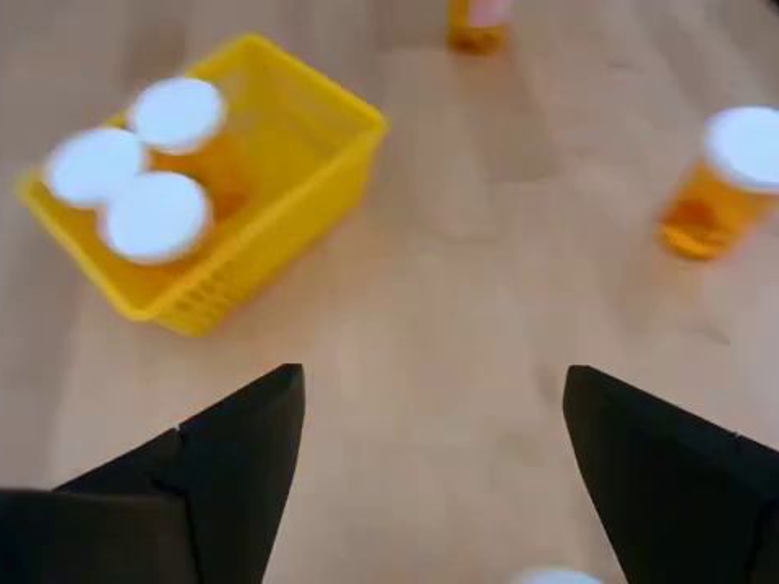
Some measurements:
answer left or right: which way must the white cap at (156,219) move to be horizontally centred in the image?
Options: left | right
right
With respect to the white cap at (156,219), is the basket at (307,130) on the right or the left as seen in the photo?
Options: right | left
right
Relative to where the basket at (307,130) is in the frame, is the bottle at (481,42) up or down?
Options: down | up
up
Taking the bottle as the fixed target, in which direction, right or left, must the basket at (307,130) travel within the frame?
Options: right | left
right
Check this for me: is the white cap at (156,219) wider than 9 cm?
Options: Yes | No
No
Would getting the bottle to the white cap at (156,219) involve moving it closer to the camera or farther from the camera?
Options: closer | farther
closer
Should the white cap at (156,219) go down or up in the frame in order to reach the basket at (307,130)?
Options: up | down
up
